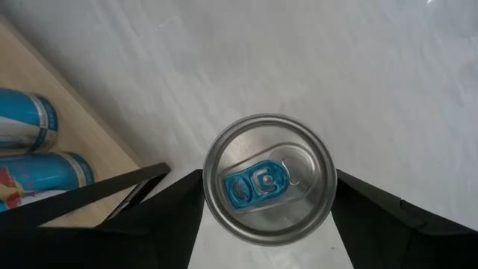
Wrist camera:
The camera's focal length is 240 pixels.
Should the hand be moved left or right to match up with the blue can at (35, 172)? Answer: The lateral correction needed for the blue can at (35, 172) is to the left.
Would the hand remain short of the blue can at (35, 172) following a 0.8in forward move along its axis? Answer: yes
